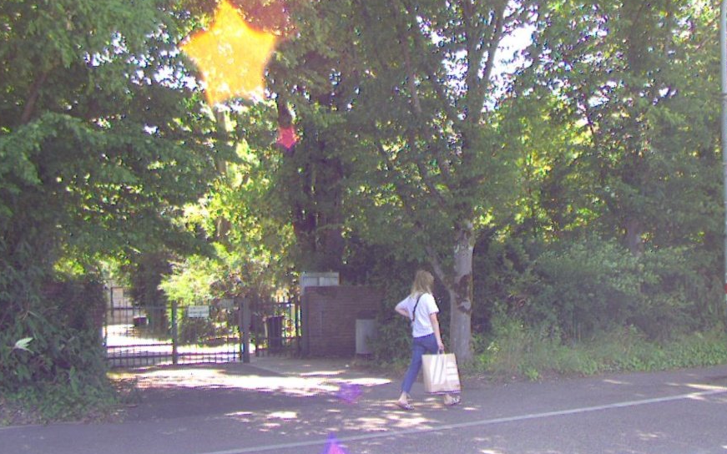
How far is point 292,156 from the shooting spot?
837 inches

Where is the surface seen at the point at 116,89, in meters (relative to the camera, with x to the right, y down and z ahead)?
(-2.44, -1.30, 8.01)

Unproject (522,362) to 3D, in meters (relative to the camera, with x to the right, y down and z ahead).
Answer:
(2.36, 1.95, 12.33)

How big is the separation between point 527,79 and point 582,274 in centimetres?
404

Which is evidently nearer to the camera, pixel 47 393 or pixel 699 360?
pixel 47 393

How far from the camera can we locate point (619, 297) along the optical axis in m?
14.2

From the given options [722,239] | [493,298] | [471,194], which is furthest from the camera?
[722,239]

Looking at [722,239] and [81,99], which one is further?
[722,239]

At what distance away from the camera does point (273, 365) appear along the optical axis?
15.2 meters

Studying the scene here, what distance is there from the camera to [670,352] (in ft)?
44.8

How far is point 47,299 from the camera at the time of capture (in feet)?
38.2

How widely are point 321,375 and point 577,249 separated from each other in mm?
4820

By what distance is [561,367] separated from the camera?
12273mm

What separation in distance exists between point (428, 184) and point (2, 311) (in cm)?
680

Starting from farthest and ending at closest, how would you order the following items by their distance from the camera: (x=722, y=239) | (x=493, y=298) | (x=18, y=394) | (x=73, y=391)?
(x=722, y=239) → (x=493, y=298) → (x=73, y=391) → (x=18, y=394)

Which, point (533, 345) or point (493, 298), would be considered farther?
point (493, 298)

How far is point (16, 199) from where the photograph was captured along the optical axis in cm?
939

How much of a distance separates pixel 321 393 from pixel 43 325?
3.78 metres

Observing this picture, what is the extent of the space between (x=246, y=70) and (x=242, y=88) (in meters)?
1.56

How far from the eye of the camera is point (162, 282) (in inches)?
1168

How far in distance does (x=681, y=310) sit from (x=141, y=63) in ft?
36.5

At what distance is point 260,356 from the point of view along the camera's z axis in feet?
59.1

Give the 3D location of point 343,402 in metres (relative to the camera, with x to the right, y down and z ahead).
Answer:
(-0.25, 2.05, 9.91)
